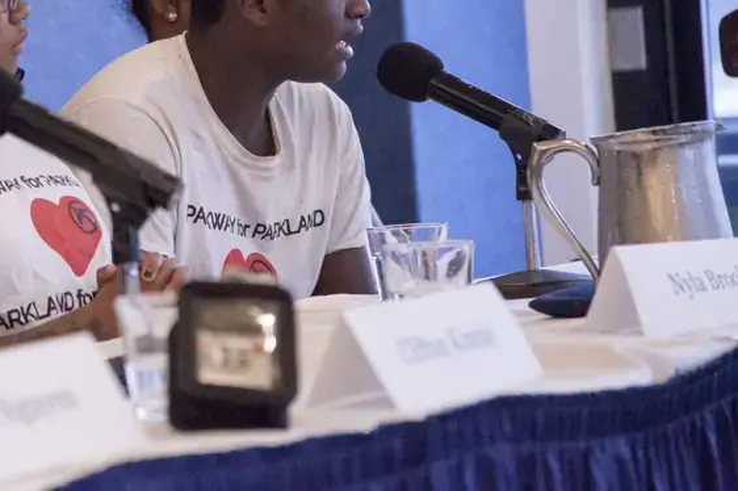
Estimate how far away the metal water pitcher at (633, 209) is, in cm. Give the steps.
Opposite edges: (539, 210), (722, 187)
Actual size: about 14.5 cm
Size in pixels = sqrt((722 - 539)^2 + (210 - 187)^2) = 184 px
Focal length: about 4890 px
Depth = focal length * actual size / size in pixels = 4890 * 14.5 / 184 = 385.4 cm
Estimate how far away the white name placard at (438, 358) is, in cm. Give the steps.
Opposite edges: (305, 400), (537, 358)
Actual size: about 17.0 cm
Size in pixels = sqrt((537 - 305)^2 + (400 - 358)^2) = 236 px
Depth = focal length * actual size / size in pixels = 4890 * 17.0 / 236 = 352.2 cm
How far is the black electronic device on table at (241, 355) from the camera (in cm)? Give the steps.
Opposite edges: (232, 278), (232, 429)
Actual size: about 10.7 cm
Size in pixels = 429 - 278 = 151 px
Depth = focal length * actual size / size in pixels = 4890 * 10.7 / 151 = 346.5 cm
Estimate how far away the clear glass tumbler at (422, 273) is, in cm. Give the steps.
Opposite edges: (383, 272), (472, 266)
Actual size: about 6.9 cm
Size in pixels = sqrt((472 - 383)^2 + (272 - 266)^2) = 89 px
Depth = focal length * actual size / size in pixels = 4890 * 6.9 / 89 = 379.1 cm
